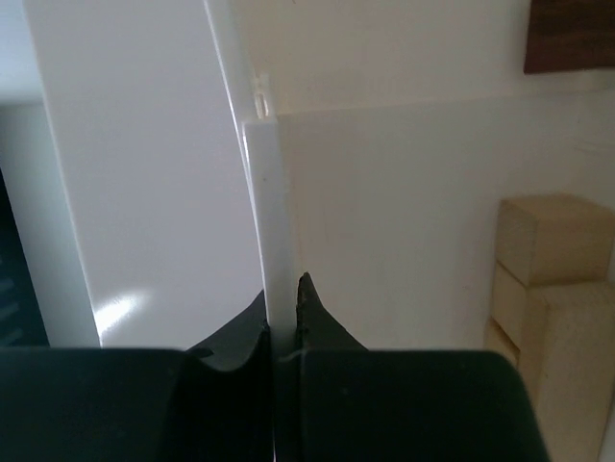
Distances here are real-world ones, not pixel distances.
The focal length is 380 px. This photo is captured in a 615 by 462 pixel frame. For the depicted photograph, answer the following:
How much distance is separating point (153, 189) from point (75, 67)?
197 mm

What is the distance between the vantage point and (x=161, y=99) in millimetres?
537

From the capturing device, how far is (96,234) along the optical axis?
1.945 ft

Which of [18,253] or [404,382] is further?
[18,253]

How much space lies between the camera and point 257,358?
2.71 inches

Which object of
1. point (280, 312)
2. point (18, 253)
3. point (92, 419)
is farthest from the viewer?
point (18, 253)

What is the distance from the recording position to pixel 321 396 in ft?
0.10

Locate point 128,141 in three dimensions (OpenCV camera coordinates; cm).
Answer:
(-26.6, -13.9, 55.7)

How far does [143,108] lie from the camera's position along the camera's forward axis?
1.781ft

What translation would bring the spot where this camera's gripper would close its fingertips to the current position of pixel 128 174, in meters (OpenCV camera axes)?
(-0.266, -0.107, 0.421)

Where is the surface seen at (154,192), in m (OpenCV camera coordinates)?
(-0.235, -0.065, 0.576)

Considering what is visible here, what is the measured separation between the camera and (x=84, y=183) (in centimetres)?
57.4

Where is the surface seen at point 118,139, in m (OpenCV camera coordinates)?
(-0.281, -0.142, 0.557)

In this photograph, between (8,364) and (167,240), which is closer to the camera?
(8,364)

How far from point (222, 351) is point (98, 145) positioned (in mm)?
592

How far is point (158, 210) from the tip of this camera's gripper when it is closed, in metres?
0.49

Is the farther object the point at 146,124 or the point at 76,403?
the point at 146,124

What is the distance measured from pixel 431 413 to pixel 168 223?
604 millimetres

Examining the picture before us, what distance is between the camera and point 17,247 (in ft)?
4.28

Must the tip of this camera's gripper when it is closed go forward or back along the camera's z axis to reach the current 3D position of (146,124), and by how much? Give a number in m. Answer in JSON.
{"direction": "forward", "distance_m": 0.400}

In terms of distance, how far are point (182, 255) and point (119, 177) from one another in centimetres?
15.1

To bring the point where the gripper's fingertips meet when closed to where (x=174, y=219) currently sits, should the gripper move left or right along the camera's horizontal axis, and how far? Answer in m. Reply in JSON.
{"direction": "left", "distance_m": 0.201}

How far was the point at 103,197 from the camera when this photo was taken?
579 mm

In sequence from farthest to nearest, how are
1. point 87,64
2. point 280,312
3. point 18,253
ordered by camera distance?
1. point 18,253
2. point 87,64
3. point 280,312

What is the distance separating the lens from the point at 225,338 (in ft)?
0.27

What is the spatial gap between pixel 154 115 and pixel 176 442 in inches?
23.07

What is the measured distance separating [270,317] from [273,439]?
29mm
